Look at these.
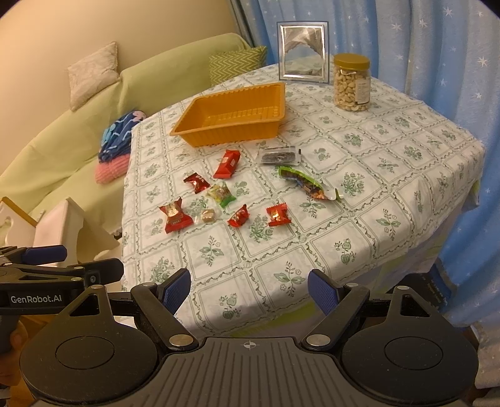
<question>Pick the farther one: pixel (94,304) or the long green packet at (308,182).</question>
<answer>The long green packet at (308,182) is farther.</answer>
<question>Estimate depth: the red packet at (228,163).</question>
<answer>Somewhere near 44.8 cm.</answer>
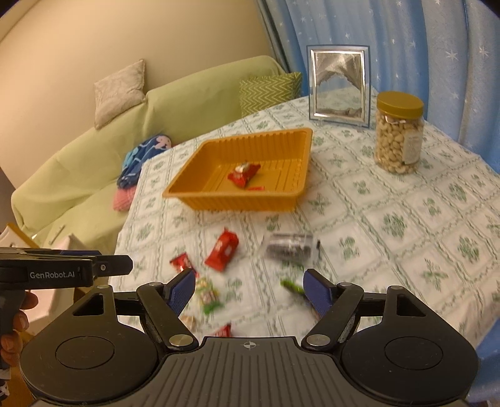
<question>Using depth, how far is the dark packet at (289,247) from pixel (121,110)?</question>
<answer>Roughly 155.8 cm in a straight line.</answer>
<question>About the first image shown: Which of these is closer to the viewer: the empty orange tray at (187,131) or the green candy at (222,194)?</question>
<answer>Looks like the green candy.</answer>
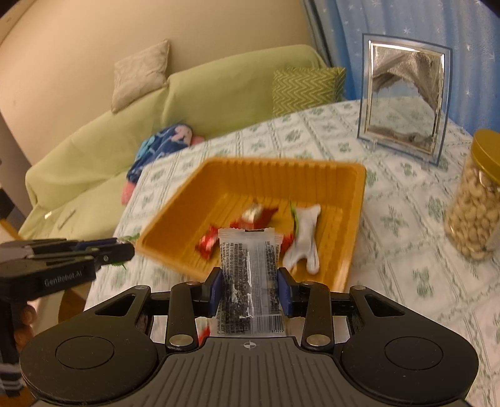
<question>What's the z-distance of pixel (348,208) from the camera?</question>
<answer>Pixel (348,208) sits about 26.9 cm away.</answer>
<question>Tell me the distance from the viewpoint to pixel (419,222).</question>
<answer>Pixel (419,222) sits about 26.1 cm away.</answer>
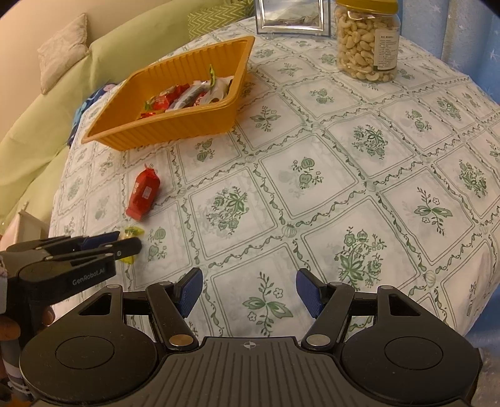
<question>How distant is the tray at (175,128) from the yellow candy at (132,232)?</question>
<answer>14.1 cm or so.</answer>
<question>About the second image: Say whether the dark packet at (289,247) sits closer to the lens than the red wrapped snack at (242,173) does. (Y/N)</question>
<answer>Y</answer>
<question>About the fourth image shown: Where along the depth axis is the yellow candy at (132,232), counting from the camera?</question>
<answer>It's roughly 25.1 cm from the lens.</answer>
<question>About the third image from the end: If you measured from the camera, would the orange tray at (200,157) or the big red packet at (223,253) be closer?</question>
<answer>The big red packet.</answer>
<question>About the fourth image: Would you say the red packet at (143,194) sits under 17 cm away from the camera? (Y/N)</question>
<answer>N</answer>
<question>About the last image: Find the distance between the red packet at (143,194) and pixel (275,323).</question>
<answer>It's about 19.6 cm.</answer>
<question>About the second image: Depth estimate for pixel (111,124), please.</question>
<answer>That's 134.0 cm.</answer>
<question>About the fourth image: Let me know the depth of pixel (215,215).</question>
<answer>23.5 cm or so.</answer>
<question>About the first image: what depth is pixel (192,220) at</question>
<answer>Roughly 40.6 cm from the viewpoint.</answer>
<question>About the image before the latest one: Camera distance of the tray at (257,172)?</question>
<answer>Roughly 36.5 cm.</answer>
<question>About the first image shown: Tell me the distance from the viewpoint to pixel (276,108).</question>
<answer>About 58.8 cm.</answer>
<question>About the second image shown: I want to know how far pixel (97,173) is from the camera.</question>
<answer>It's about 152.0 cm away.</answer>
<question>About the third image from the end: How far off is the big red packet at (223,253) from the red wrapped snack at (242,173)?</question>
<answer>roughly 19.2 cm</answer>
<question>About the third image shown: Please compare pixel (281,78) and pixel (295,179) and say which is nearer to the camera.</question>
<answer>Pixel (295,179), I think.</answer>
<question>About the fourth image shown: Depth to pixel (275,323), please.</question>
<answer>17.2 cm from the camera.</answer>
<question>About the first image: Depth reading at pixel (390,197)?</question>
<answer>About 33.3 cm from the camera.</answer>
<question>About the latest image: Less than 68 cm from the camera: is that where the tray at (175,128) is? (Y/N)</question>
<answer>Y</answer>
